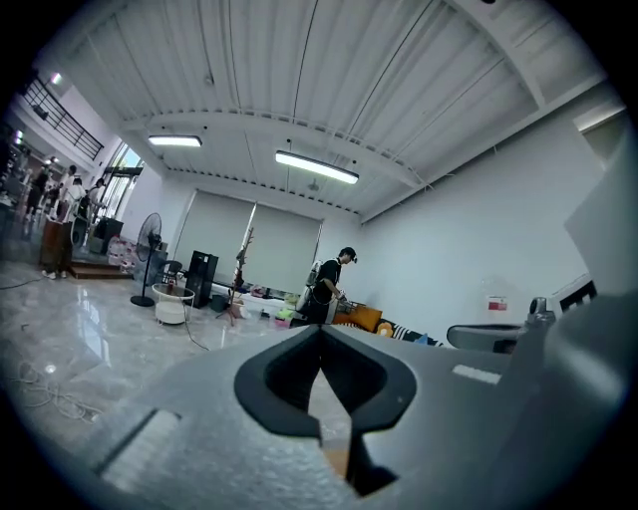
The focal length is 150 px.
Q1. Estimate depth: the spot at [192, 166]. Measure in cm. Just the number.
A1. 285.3

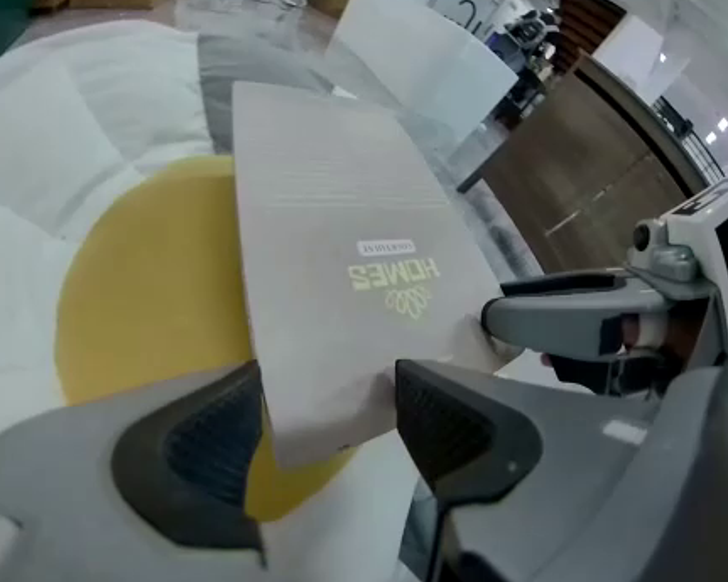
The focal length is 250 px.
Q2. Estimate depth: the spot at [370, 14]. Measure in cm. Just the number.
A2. 126.7

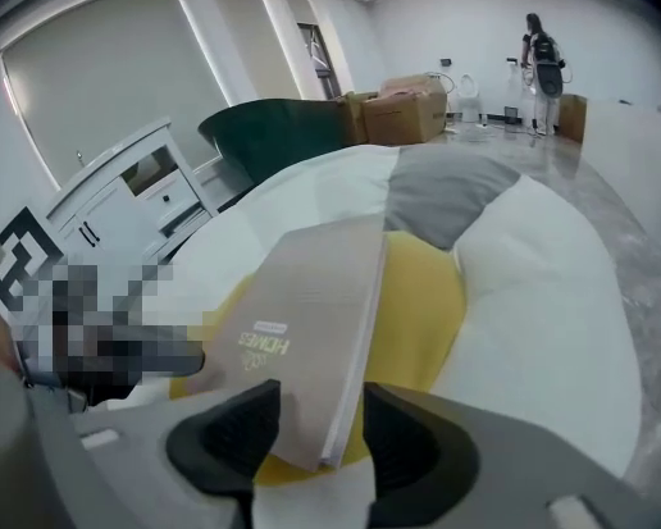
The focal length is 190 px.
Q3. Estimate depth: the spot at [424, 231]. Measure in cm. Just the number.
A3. 31.9

